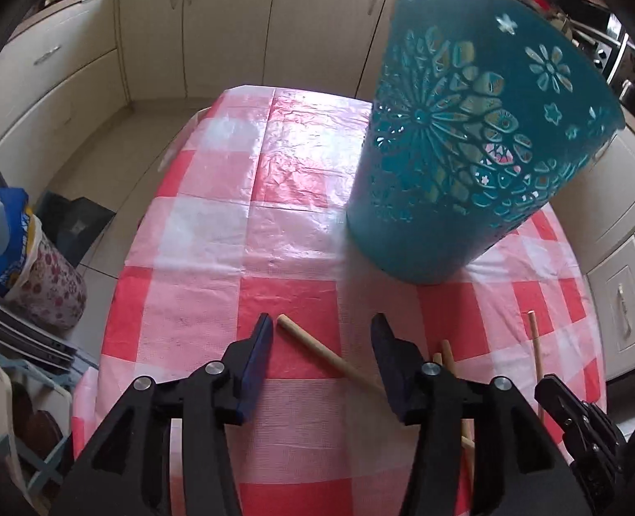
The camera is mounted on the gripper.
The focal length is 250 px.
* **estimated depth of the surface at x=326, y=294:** 0.169 m.
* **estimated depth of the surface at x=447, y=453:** 0.041 m.
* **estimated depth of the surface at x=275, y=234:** 0.185 m.
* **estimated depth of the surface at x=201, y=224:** 0.176 m.
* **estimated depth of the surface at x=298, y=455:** 0.113 m.
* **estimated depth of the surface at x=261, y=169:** 0.217 m.
